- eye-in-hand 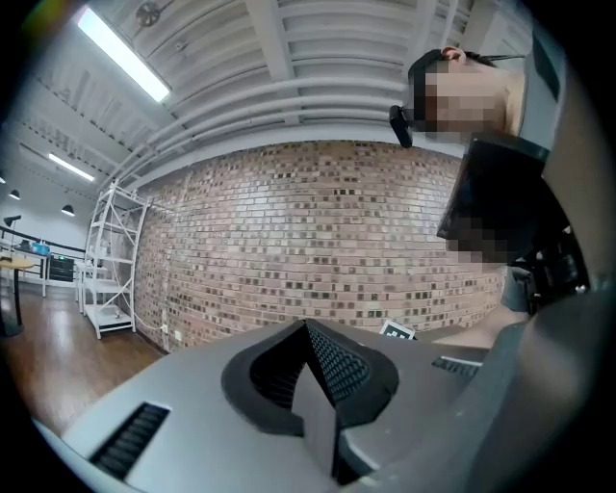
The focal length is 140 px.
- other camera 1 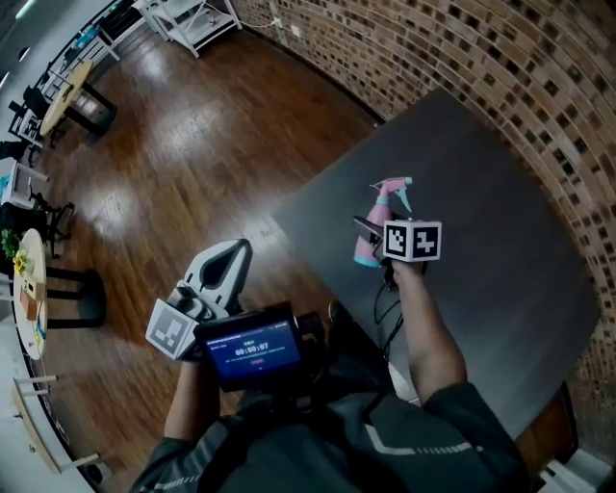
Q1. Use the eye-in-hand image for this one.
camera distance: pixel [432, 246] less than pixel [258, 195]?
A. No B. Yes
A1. B.

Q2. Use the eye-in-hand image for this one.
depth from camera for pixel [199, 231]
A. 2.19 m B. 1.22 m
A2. B.

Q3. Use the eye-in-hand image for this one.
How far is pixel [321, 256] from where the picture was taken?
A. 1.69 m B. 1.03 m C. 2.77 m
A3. B.

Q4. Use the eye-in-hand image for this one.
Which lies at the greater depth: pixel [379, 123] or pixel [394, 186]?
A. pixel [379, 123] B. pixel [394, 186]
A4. A.

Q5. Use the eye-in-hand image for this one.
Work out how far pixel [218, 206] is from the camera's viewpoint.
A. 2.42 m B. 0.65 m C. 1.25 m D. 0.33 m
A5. C.

